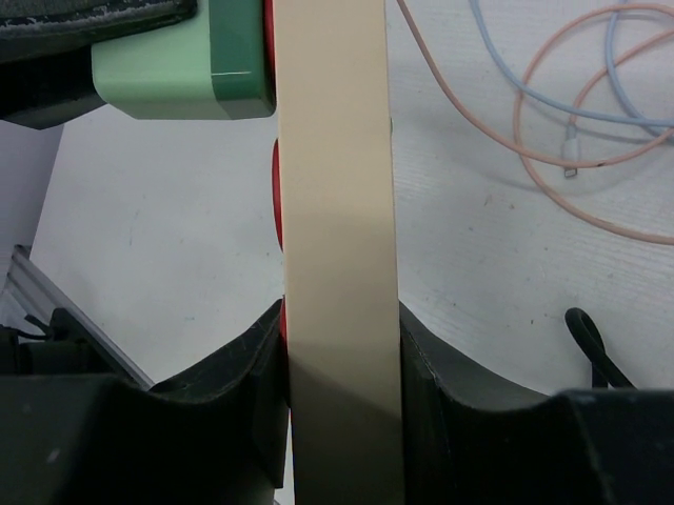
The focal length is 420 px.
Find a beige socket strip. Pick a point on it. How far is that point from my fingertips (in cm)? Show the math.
Where the fingertips would meet: at (341, 309), depth ≈ 14.9 cm
Beige socket strip: at (331, 41), depth ≈ 10.2 cm
Ahead = object depth − fingertip depth = 10.2 − 14.9 = -4.7 cm
Right of the fingertips ≈ -0.2 cm
Down from the fingertips ≈ -7.2 cm
Straight-line distance = √(ahead² + right² + down²) = √((-4.7)² + (-0.2)² + (-7.2)²) = 8.6 cm
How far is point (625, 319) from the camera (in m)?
0.209
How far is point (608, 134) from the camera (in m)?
0.221
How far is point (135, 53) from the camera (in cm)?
10.7
